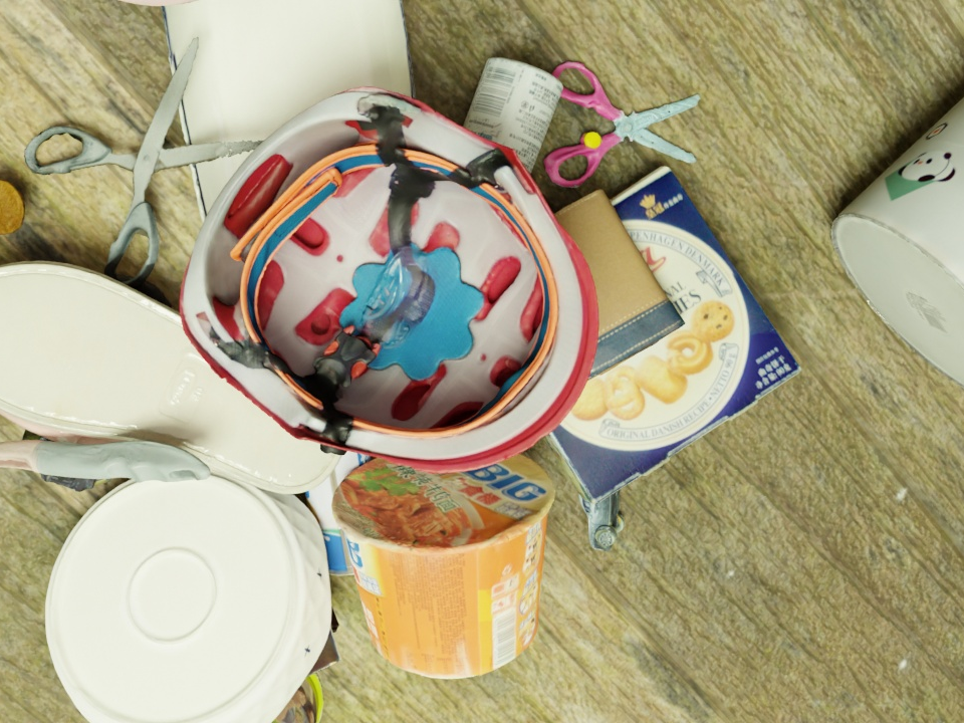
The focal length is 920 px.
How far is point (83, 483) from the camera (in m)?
0.636
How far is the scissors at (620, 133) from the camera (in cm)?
68.8
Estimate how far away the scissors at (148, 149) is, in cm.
62.4
